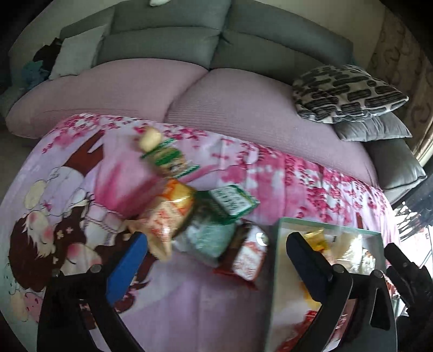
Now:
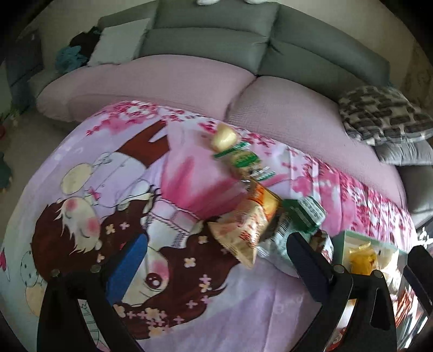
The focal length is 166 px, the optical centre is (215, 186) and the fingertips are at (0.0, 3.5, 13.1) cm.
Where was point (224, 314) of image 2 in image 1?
[152, 306]
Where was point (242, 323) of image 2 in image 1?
[171, 317]
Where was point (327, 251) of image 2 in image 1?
[254, 243]
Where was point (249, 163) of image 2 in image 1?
[170, 160]
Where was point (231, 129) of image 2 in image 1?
[156, 129]
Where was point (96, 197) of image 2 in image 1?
[48, 208]
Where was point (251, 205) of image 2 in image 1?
[156, 201]
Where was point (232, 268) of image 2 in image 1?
[154, 262]
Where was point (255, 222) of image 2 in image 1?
[163, 217]
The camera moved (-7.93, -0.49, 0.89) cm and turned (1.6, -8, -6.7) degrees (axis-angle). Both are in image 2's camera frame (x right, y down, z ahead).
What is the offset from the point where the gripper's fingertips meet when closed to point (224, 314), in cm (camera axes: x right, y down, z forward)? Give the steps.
Match in image 1: (152, 306)
Lens distortion: too large to triangulate
Depth ~ 14.2 cm
Right of the camera ~ 1.0 cm
Down from the camera ~ 14.0 cm
Offset = (right, down, depth) - fingertips = (1.0, 14.0, 14.2) - (0.0, 3.5, 13.1) = (1.0, 10.5, 1.1) cm
Is that point where the fingertips would close? no
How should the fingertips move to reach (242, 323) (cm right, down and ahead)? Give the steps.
Match in image 1: (171, 317)
Lens distortion: too large to triangulate
Depth ~ 13.6 cm
Right of the camera ~ 2.9 cm
Down from the camera ~ 15.3 cm
Offset = (right, down, depth) - fingertips = (2.9, 15.3, 13.6) - (0.0, 3.5, 13.1) = (2.9, 11.8, 0.5) cm
Is that point where the fingertips would close? no
